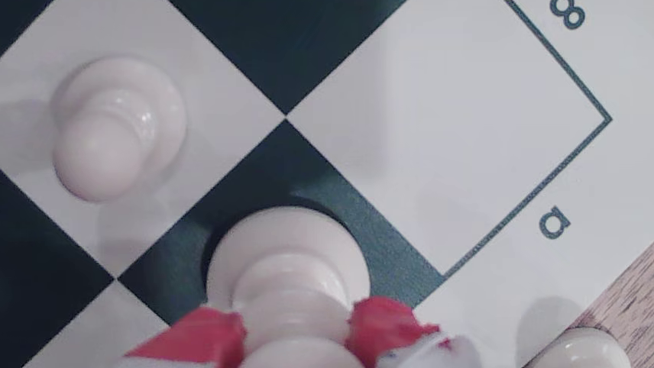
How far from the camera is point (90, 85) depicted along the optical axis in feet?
0.428

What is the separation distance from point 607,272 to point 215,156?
0.067 m

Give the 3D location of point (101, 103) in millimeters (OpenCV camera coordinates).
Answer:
(-30, -11, 125)

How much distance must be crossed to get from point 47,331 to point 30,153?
3.0cm

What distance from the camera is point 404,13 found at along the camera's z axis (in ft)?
0.444

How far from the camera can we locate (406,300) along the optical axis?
148mm

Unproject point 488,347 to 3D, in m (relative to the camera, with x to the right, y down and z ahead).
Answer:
(0.027, 0.027, 0.151)

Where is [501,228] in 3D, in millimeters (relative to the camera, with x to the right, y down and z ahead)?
(27, 7, 146)

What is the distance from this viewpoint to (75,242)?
0.463 ft

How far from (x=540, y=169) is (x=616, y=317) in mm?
32

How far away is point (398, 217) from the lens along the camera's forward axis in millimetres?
144

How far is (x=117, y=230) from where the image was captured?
14.1 centimetres

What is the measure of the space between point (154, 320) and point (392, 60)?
5.4 cm

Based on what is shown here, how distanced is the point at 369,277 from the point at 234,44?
0.042 m

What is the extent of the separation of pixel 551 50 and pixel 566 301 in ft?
0.137

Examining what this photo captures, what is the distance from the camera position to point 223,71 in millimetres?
136

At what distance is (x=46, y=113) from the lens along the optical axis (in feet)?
0.444

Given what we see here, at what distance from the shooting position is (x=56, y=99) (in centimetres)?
13.5
